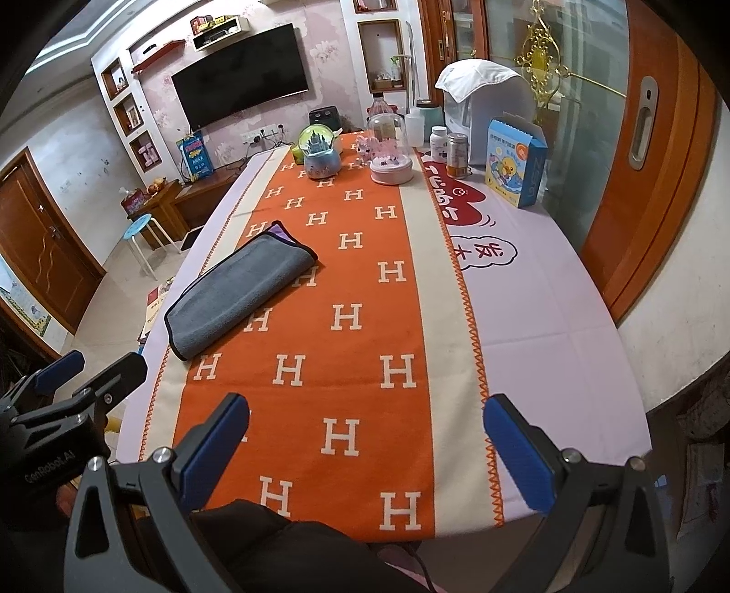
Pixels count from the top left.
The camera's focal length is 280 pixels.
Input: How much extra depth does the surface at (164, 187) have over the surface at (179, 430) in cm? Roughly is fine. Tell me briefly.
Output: 159 cm, approximately.
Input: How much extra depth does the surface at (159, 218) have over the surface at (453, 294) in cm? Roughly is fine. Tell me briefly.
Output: 149 cm, approximately.
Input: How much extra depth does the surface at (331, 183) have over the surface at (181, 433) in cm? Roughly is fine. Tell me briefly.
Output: 34 cm, approximately.
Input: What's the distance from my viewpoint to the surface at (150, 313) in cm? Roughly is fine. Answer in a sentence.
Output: Its depth is about 77 cm.
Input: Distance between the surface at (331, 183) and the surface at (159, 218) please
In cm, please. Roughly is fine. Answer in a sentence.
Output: It's about 221 cm.
